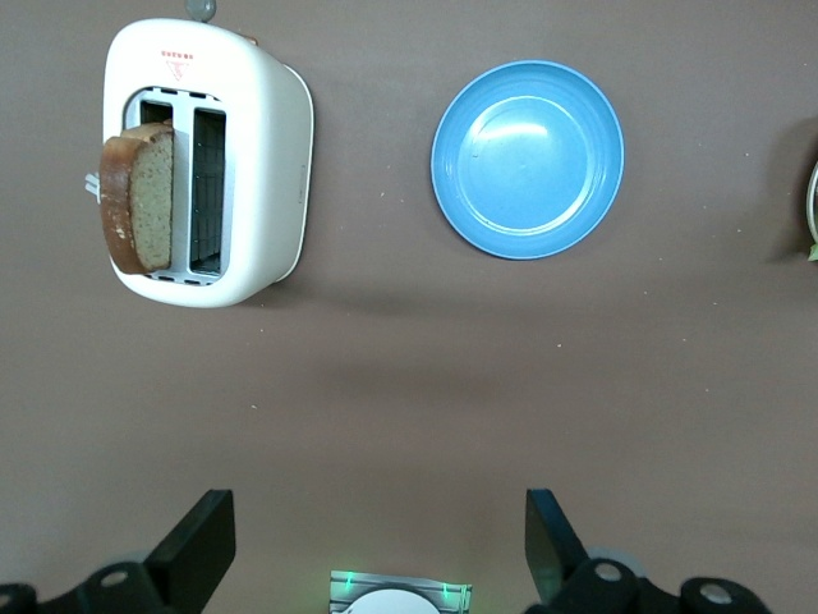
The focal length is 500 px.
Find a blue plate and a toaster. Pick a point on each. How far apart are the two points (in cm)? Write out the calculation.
Blue plate: at (529, 146), depth ≈ 52.2 cm
Toaster: at (237, 105), depth ≈ 37.3 cm
Offset in the image plane ≈ 25.7 cm
Depth offset = 52.2 - 37.3 = 14.9 cm
Distance = √(offset in the image plane² + depth offset²) = √(25.7² + 14.9²) = 29.7 cm
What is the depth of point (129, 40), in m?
0.361
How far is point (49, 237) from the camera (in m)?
0.563
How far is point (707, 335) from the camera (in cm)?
58.3
